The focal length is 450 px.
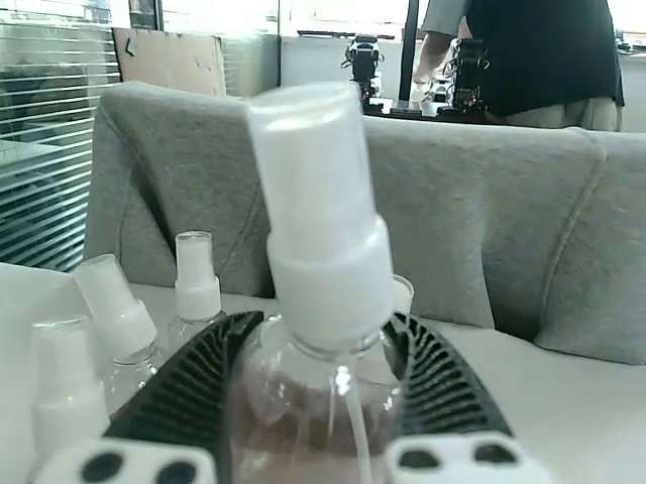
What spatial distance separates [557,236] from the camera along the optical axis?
33.3cm

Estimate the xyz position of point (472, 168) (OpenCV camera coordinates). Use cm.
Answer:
(9.8, -5.1, 31.7)

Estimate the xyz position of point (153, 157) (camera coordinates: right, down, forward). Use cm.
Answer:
(-14.7, -7.0, 37.7)

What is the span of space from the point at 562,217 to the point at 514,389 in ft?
0.455

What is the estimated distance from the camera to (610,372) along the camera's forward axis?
38.0cm

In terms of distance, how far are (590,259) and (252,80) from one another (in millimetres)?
1836

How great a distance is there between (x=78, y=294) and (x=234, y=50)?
4.969 feet

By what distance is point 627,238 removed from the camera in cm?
32.2

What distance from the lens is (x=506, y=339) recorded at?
0.409 m

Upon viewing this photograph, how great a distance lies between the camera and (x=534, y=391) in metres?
0.355

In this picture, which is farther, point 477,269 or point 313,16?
point 313,16

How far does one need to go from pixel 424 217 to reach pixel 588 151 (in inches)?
4.60

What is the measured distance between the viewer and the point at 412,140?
0.319 meters

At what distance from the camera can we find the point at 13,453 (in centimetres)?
29.0

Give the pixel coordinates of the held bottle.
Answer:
[314, 253]

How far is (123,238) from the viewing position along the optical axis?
1.399ft

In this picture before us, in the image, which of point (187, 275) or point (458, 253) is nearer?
point (187, 275)

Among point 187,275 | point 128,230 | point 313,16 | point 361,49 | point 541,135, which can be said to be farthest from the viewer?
point 313,16
